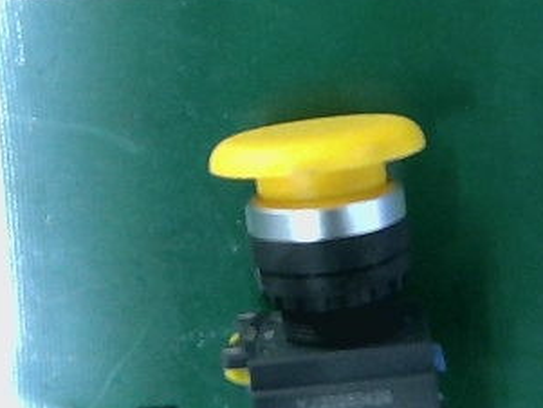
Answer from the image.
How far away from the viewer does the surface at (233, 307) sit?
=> 180 millimeters
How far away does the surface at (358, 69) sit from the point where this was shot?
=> 171 millimeters
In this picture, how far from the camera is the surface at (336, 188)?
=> 155 millimeters
